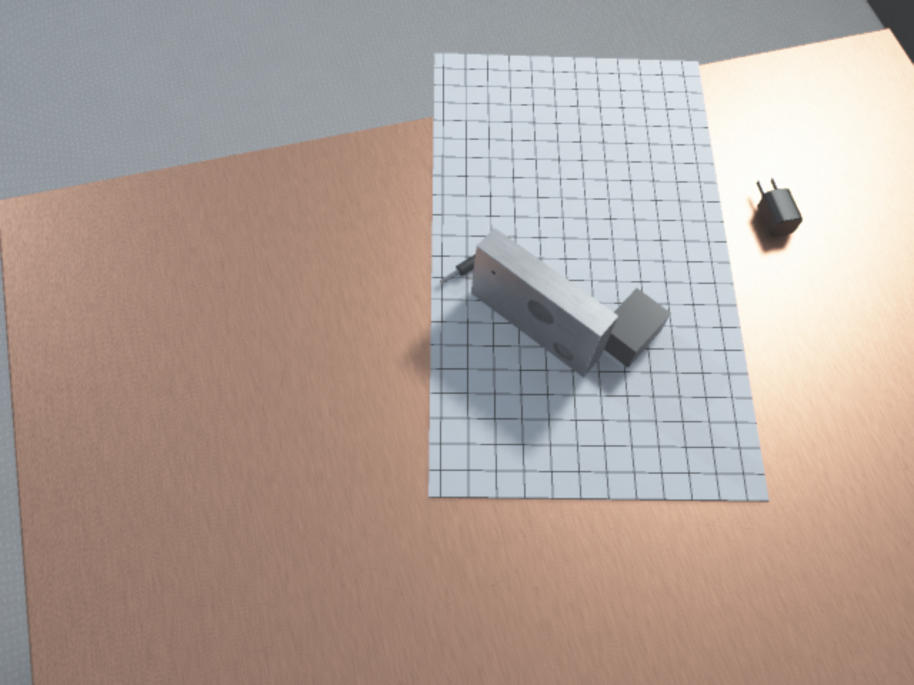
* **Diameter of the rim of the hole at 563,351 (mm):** 18
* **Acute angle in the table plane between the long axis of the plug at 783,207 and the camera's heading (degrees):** 17
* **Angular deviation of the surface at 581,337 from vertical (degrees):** 0
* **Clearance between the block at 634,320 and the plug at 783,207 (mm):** 130
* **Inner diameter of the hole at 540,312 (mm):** 23
